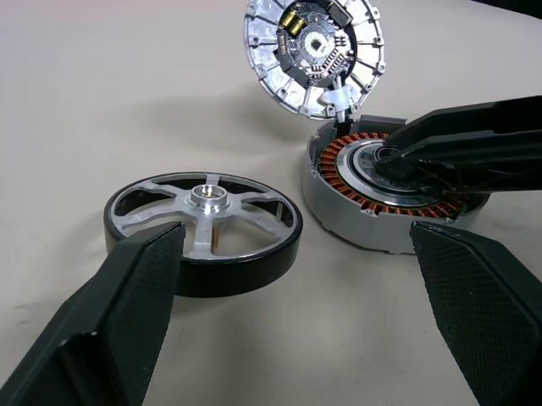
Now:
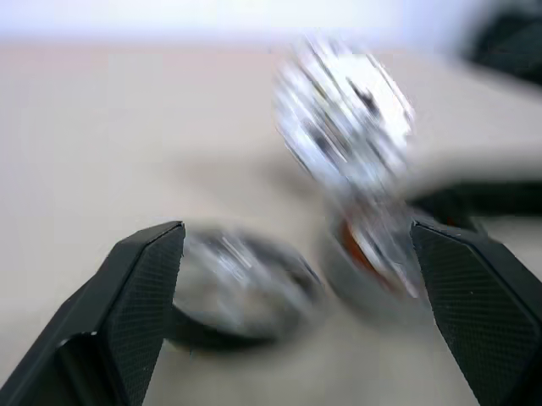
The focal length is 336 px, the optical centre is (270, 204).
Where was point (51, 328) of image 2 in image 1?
on the gripper
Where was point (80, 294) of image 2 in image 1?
on the gripper
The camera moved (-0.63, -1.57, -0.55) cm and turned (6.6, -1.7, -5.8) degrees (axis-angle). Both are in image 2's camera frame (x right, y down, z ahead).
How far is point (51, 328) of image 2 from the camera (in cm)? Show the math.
Match in image 1: it moves with the camera, so can't triangulate
Depth by eye ≈ 5.8 cm
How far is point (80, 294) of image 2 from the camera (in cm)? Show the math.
Match in image 1: it moves with the camera, so can't triangulate
Depth by eye ≈ 6.3 cm
